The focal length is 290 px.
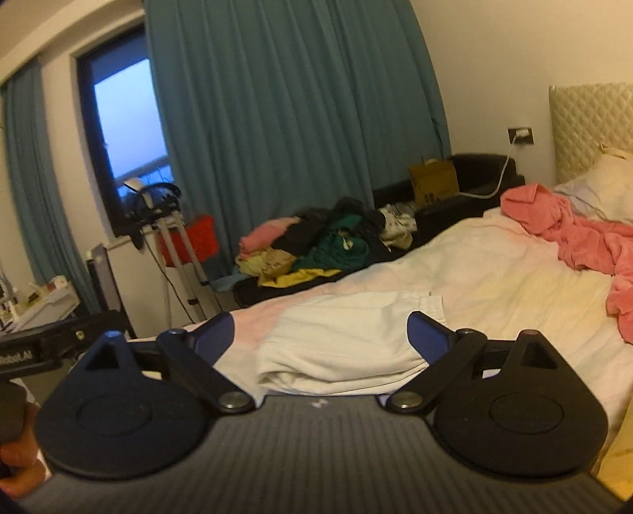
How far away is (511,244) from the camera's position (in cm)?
64.7

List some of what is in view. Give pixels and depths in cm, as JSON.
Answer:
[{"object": "pink garment", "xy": [570, 233], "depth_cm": 56.4}]

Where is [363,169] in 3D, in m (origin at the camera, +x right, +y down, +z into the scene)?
(0.241, -0.465, 1.672)

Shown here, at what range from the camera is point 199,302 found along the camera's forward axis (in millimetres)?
1332

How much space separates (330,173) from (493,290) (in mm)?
1296

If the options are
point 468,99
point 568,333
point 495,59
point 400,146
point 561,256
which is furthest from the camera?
point 400,146

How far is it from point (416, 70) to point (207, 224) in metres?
1.542

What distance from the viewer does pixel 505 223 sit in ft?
2.325

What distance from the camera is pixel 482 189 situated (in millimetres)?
1210

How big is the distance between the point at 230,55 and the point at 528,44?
62.37 inches

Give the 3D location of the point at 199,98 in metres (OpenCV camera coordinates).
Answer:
(-0.710, -0.868, 1.426)

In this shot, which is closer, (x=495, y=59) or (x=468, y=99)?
(x=495, y=59)

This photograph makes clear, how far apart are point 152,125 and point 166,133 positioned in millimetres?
343

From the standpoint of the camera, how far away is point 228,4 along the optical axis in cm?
126.4

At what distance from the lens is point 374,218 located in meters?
1.404

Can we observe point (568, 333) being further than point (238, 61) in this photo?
No

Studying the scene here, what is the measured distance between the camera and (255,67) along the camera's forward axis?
1437mm

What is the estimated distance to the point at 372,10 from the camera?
1.382 m
